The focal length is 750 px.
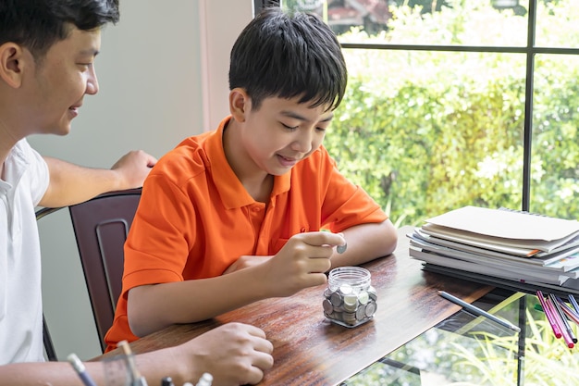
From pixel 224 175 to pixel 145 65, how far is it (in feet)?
3.24

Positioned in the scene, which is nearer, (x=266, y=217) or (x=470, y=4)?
(x=266, y=217)

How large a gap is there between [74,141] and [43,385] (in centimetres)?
157

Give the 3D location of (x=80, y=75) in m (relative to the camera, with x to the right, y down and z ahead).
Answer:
(-0.37, -0.21, 1.32)

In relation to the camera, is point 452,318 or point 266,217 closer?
point 452,318

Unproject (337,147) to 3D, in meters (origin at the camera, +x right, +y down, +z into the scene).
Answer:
(0.16, -0.15, 2.55)

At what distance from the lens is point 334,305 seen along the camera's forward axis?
1273mm

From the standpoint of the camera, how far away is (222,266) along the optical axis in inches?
60.6

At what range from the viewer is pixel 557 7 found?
1.99m

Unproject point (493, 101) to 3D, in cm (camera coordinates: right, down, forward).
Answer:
(62, -28, 227)

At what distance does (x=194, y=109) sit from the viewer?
2385mm

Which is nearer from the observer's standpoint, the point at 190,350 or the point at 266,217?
the point at 190,350

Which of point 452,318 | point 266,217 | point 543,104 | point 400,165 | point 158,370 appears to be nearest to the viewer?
point 158,370

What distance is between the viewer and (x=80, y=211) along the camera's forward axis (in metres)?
1.81

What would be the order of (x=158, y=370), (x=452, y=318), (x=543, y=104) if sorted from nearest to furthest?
(x=158, y=370)
(x=452, y=318)
(x=543, y=104)

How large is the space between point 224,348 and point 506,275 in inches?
25.1

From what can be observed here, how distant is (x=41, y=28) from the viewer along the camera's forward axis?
1.24m

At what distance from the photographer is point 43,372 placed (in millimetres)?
1062

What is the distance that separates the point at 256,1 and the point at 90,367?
1504 mm

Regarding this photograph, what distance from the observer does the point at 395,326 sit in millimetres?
1277

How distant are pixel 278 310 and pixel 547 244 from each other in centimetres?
54

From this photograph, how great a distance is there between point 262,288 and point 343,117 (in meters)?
1.28

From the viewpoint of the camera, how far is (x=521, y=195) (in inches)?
85.5
